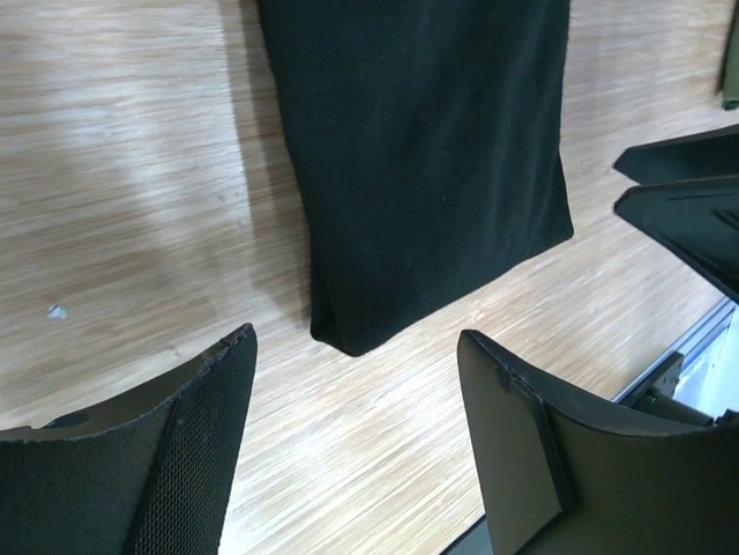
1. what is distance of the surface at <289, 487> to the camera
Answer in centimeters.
20.7 centimeters
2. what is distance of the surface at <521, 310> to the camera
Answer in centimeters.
28.6 centimeters
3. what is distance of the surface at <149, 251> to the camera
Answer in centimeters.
13.8 centimeters
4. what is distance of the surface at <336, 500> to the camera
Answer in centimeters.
23.2 centimeters
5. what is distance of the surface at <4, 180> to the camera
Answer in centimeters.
11.1 centimeters
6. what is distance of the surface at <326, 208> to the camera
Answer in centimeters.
15.5 centimeters
